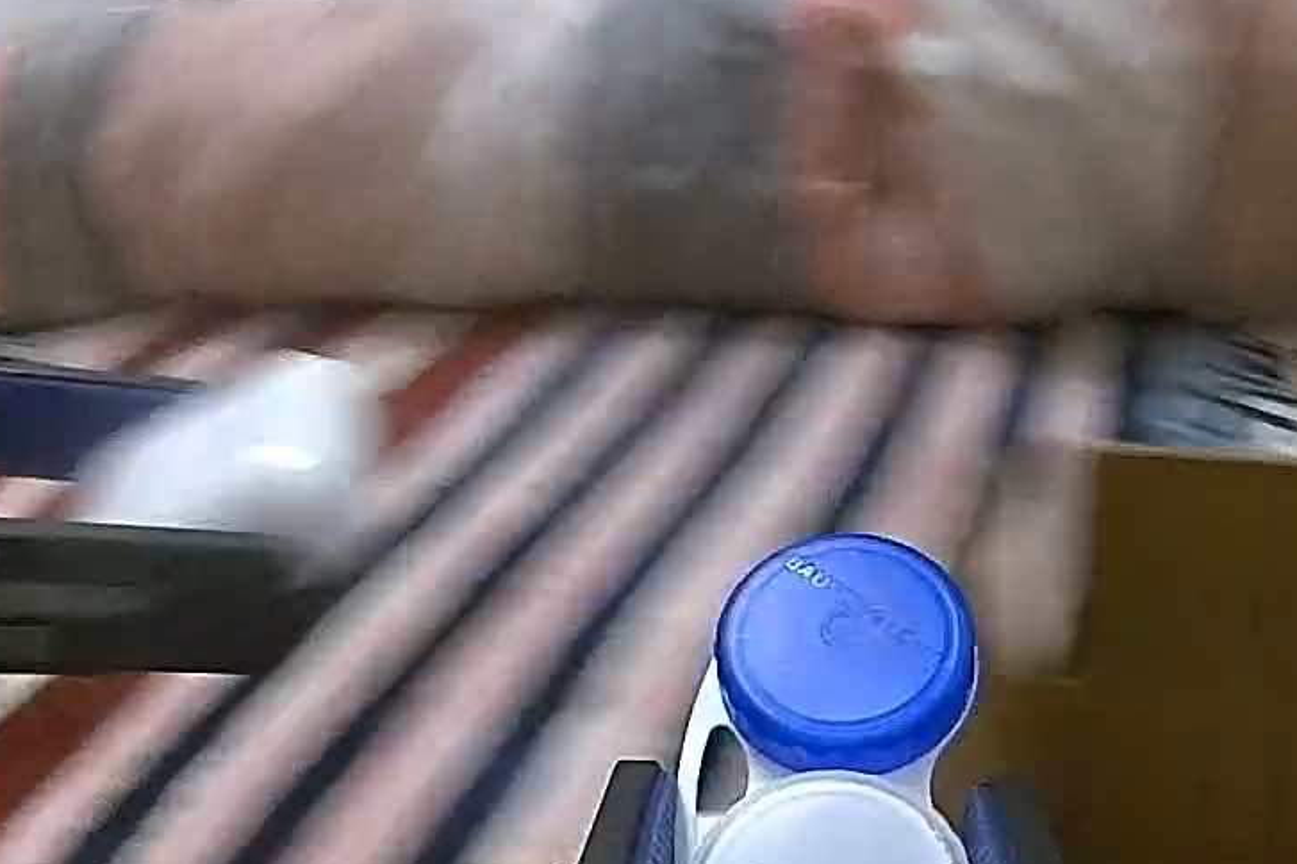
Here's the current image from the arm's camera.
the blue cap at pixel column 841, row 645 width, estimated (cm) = 2.8
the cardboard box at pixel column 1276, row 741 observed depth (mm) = 261
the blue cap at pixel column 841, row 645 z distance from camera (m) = 0.120
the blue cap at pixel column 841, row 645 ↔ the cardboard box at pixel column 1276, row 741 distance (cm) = 18.9
